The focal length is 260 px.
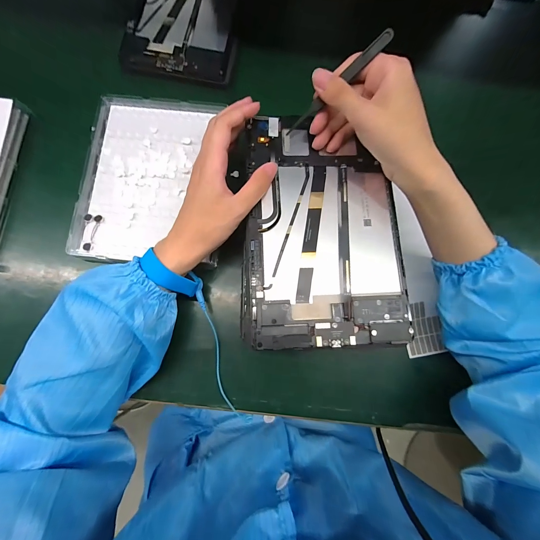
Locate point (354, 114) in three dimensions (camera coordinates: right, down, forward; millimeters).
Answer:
(72, -134, 224)

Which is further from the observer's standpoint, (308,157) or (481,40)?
(481,40)

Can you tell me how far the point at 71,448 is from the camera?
8.99 inches

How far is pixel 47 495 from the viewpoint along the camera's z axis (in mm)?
192

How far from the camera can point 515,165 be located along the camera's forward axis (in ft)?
2.22

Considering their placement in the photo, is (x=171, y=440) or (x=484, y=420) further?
(x=171, y=440)

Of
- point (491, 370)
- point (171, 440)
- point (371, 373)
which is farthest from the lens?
point (171, 440)

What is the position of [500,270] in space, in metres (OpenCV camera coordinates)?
(0.199, 0.000, 0.225)

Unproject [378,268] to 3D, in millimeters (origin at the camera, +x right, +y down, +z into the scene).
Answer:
(106, -1, 254)

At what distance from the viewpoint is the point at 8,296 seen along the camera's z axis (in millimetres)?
309

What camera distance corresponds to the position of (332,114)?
0.26 metres

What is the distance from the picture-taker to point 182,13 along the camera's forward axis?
386 millimetres

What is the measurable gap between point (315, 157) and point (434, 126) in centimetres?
84.2

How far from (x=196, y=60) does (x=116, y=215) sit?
0.823 feet

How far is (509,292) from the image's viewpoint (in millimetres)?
224

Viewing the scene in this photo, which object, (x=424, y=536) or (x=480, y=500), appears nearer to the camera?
(x=424, y=536)

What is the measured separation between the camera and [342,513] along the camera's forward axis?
266 millimetres

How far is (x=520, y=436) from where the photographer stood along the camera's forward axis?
0.20 m

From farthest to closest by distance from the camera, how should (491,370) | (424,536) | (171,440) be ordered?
(171,440) → (491,370) → (424,536)

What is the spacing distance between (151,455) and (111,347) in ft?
0.91

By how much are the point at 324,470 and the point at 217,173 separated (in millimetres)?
359

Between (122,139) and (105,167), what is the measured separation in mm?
42

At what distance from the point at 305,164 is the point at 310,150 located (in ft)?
0.06
